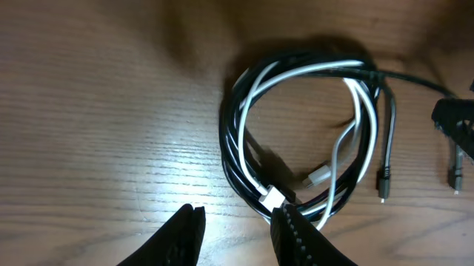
* **hand lateral shift for the wood grain:** 7.0 cm left
* **end effector tip to the small plug at (384, 172) distance:** 16.2 cm
* **the wood grain offset from the gripper tips along pointing direction:** 7.0 cm
